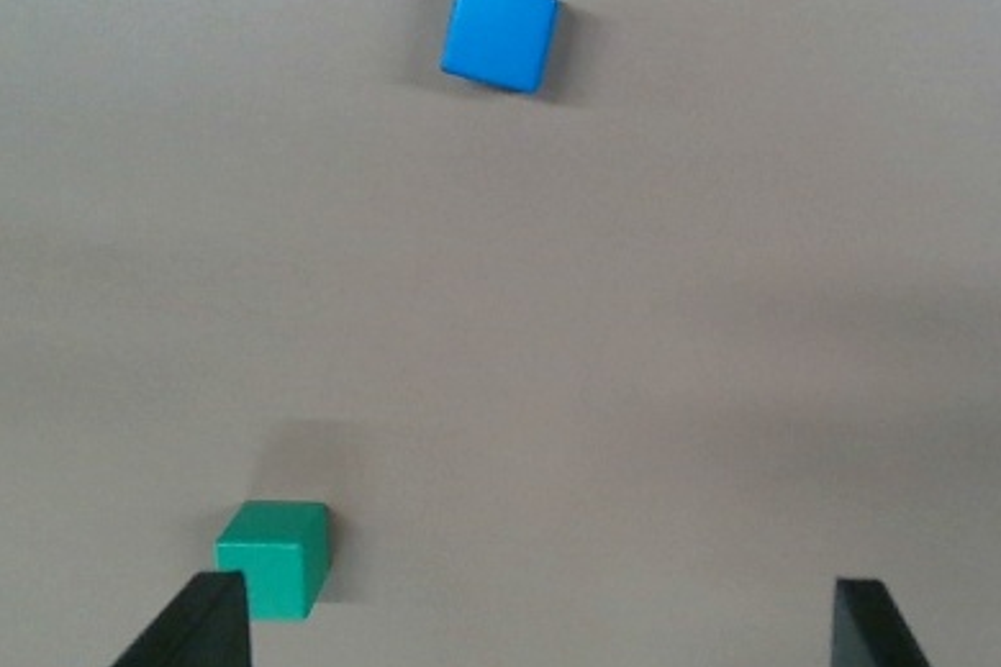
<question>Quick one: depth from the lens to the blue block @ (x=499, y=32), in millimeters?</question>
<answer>~493 millimeters.</answer>
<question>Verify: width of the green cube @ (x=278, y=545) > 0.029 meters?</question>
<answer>Yes.</answer>
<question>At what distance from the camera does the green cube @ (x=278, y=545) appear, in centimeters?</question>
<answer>~54.9 centimeters.</answer>
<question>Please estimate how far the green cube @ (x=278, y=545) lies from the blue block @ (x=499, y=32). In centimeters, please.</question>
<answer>~30.7 centimeters.</answer>
